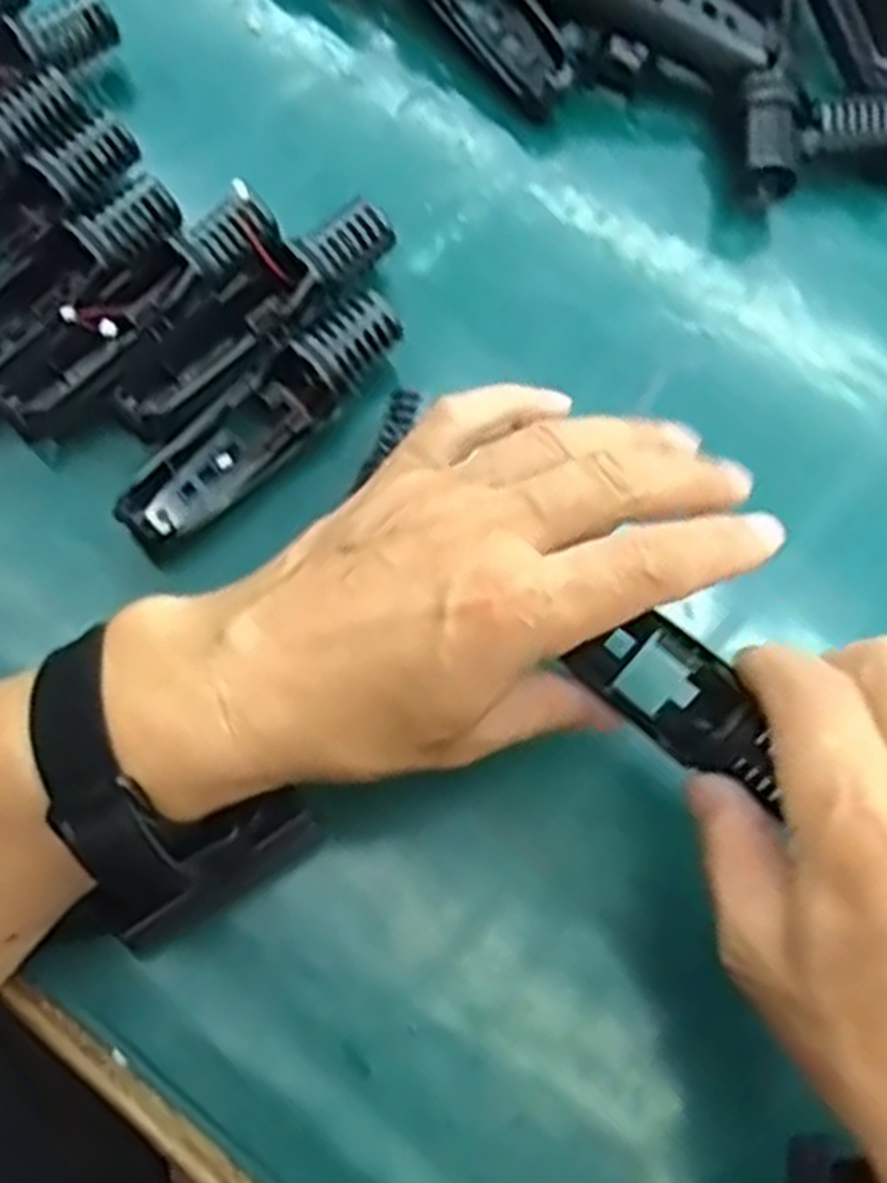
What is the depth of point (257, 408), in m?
0.38
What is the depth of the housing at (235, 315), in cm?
41.0
